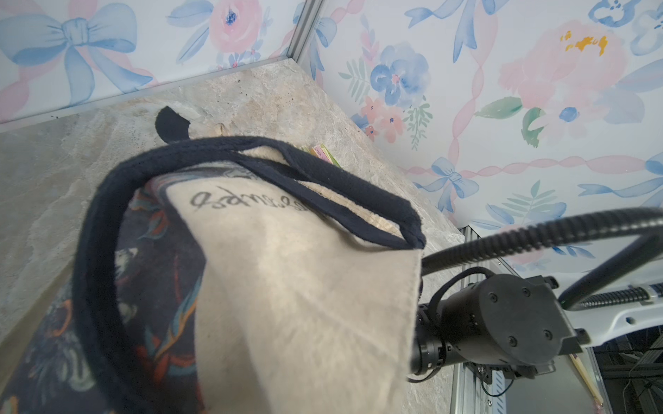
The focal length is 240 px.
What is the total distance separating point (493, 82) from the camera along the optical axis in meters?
0.54

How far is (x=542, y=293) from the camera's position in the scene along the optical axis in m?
0.18

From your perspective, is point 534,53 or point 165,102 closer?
point 165,102

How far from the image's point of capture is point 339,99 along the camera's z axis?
0.71 m

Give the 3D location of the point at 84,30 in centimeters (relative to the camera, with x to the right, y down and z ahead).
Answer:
(-30.0, -20.2, 28.5)

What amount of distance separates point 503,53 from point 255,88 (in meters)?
0.53

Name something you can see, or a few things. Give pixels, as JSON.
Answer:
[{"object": "strap", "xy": [93, 251]}]

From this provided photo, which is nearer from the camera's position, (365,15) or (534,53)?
(534,53)

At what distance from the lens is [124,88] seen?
366 millimetres

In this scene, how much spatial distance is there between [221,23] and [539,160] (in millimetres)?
746

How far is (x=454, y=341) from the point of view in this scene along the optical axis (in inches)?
7.95

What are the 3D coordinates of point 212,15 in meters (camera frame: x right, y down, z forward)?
(-0.208, -0.313, 0.413)

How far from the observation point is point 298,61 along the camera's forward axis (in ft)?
2.26

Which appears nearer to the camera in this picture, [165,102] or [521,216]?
[165,102]

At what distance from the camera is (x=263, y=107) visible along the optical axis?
504mm

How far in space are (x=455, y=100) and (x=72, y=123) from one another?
71.1cm

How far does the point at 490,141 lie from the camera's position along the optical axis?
23.47 inches

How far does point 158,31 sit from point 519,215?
0.88 m
